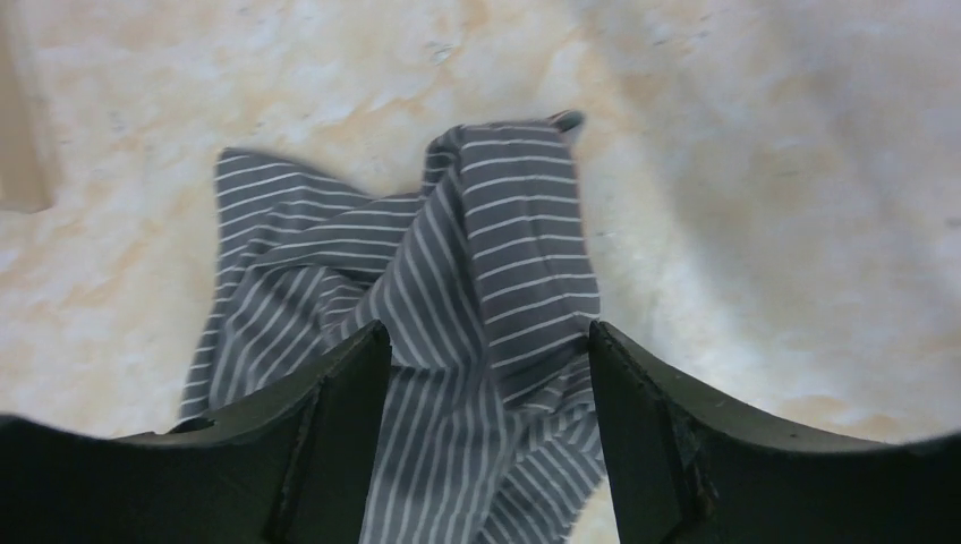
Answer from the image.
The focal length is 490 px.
**left/right distance from the fingertips to the underwear at (499, 261)
Give it in cm.**
right by 0.3 centimeters

**I'd like the distance from the camera to the underwear at (499, 261). Give it in cm.**
14.6 centimeters

